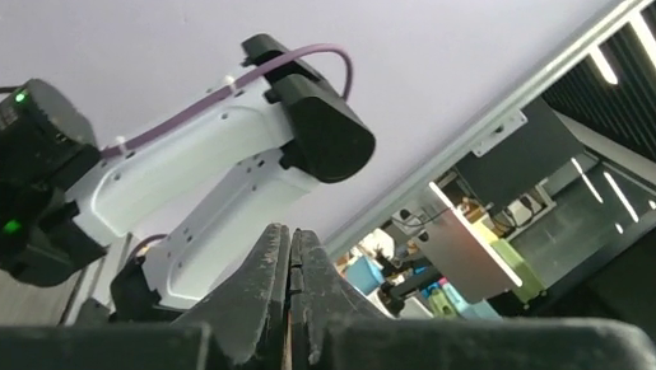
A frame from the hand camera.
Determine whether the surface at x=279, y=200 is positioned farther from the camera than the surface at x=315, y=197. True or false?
false
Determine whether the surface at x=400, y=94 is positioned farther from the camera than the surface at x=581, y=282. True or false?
false
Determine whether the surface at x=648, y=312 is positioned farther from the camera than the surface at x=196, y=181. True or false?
true
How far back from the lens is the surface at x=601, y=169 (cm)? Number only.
518.4
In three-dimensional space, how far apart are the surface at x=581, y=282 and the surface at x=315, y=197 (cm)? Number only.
467.8
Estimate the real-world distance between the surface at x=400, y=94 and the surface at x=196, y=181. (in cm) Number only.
49.6
